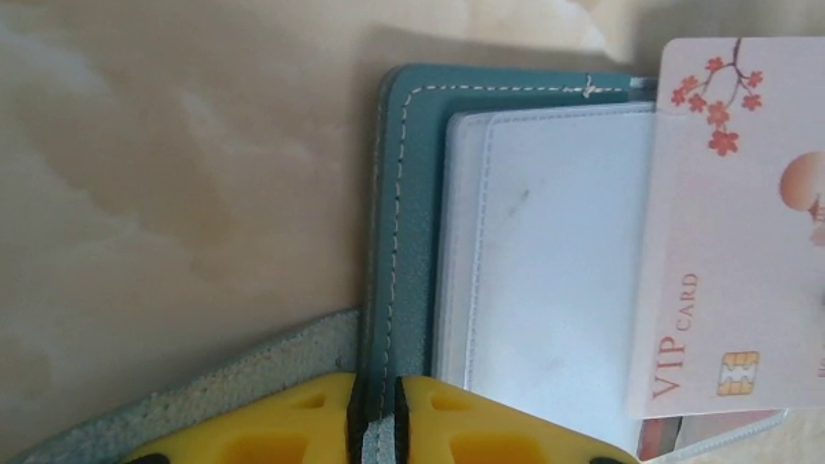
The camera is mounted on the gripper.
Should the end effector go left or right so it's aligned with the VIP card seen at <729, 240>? Right
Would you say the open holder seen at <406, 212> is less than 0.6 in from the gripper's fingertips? No
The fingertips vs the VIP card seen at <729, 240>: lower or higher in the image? Lower
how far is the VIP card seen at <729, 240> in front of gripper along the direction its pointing 0.031 m
